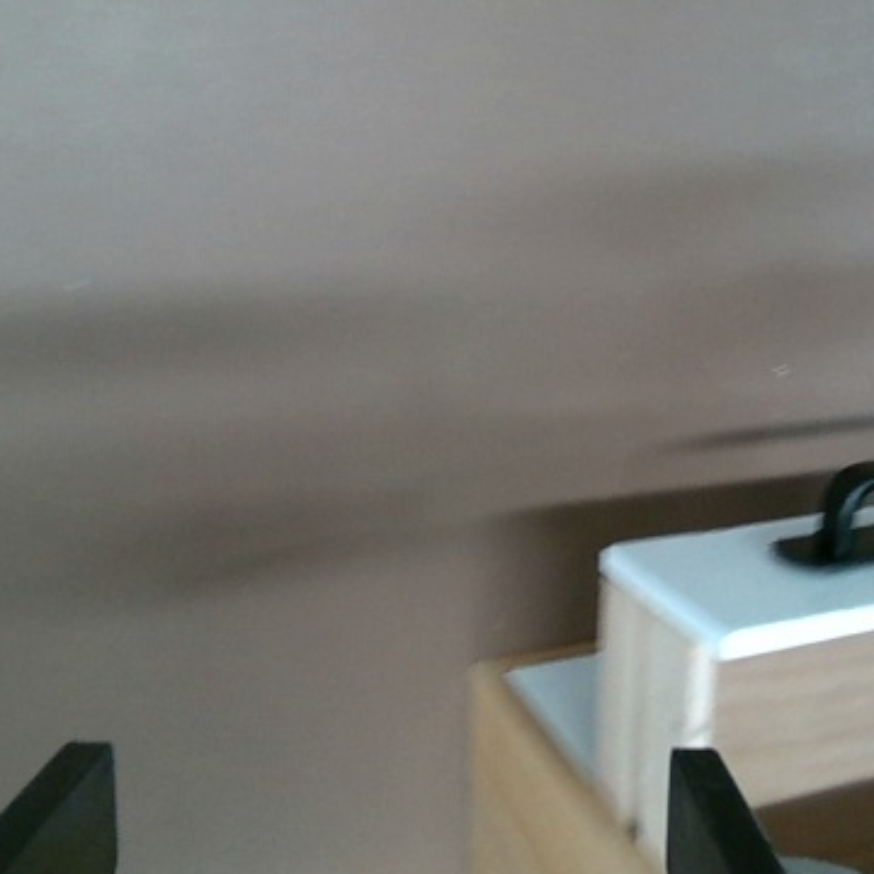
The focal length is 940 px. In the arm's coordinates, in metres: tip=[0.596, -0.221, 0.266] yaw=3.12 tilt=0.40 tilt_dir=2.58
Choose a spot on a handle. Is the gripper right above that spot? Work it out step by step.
Handle: at (860, 479)
Going straight down, the gripper lands at: (214, 387)
Gap right in the image ≈ 0.223 m
Gap up in the image ≈ -0.024 m
Image right, in the arm's axes = (cos(yaw), sin(yaw)) = (cos(3.12), sin(3.12)) = (-1.000, 0.022)
Image up, in the arm's axes = (-sin(yaw), cos(yaw)) = (-0.022, -1.000)
Move = gap right * image right + gap up * image up = 0.223 * (-1.000, 0.022) + (-0.024) * (-0.022, -1.000) = (-0.222, 0.029) m
Target = tip + move = (0.596, -0.221) + (-0.222, 0.029) = (0.374, -0.192) m
Length of the move = sqrt((-0.222)^2 + 0.029^2) = 0.224 m
Lined up (within 0.02 m)? 0.224 >= 0.02, so no
